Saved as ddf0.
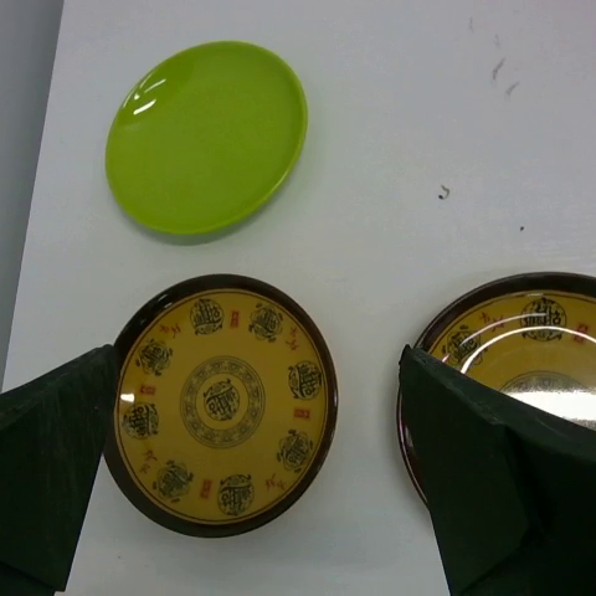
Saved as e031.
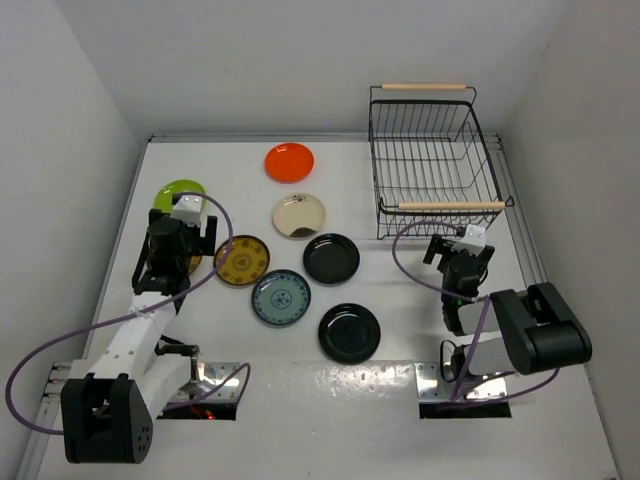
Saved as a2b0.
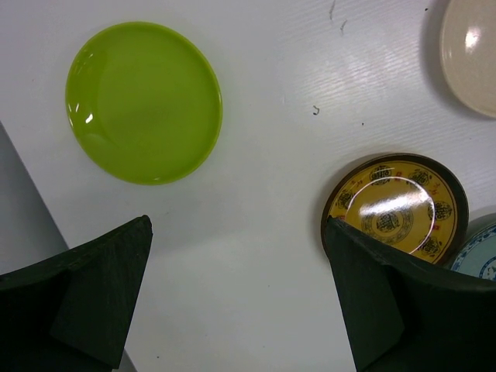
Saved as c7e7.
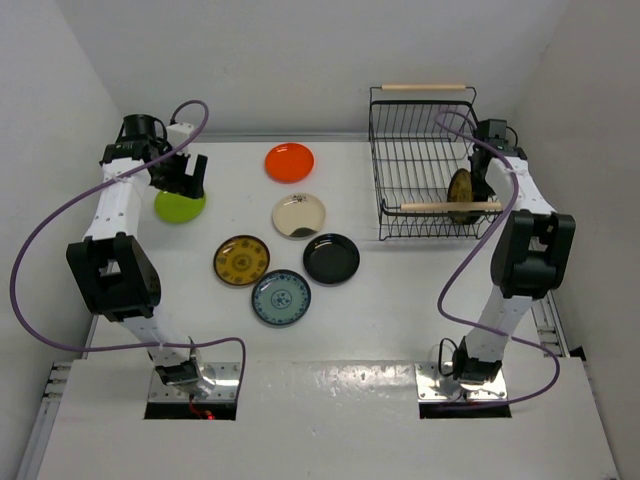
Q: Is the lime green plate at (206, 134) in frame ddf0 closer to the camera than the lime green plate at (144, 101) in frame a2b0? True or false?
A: False.
